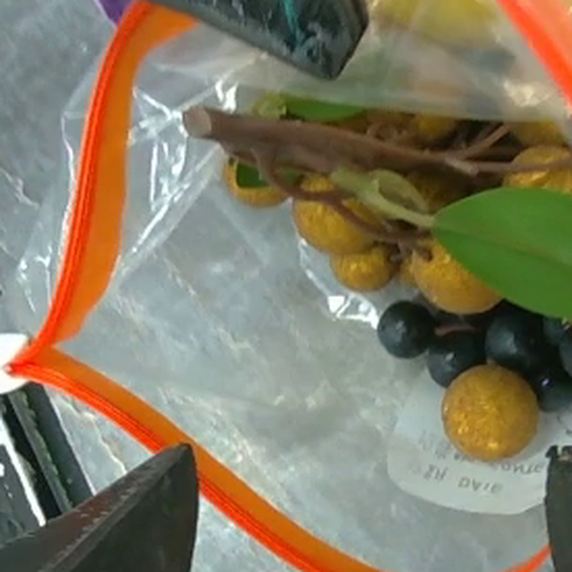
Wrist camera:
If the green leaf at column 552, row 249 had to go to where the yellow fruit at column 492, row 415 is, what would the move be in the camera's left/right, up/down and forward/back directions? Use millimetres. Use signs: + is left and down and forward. (2, 36, 66)
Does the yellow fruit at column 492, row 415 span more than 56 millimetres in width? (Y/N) N
